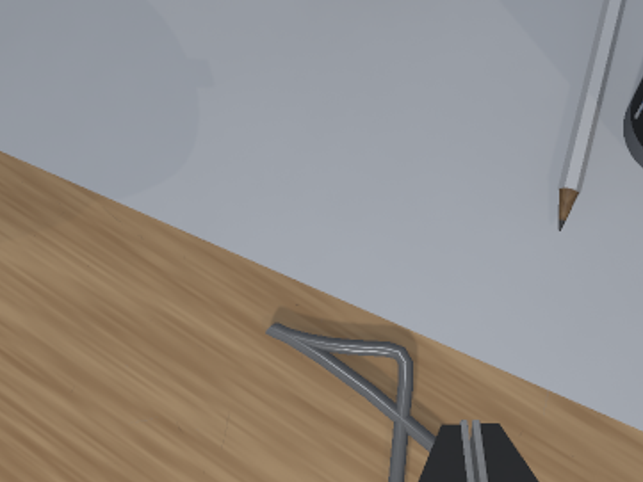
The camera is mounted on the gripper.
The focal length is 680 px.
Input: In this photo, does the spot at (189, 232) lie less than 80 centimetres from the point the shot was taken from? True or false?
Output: true
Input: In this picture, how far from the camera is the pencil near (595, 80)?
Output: approx. 29.6 centimetres
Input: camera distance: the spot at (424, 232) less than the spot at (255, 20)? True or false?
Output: true
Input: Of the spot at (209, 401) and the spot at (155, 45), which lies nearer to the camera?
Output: the spot at (209, 401)
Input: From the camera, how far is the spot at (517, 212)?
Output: approx. 29.8 centimetres
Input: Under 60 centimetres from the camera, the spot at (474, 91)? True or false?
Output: true
